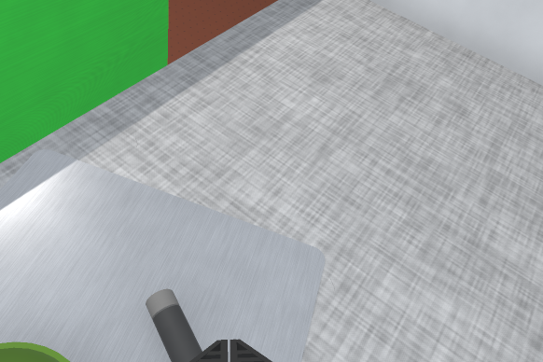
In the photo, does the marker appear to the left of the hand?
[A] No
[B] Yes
B
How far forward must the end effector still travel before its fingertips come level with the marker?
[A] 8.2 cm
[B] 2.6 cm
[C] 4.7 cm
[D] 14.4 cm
A
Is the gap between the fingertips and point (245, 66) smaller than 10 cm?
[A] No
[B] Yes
A
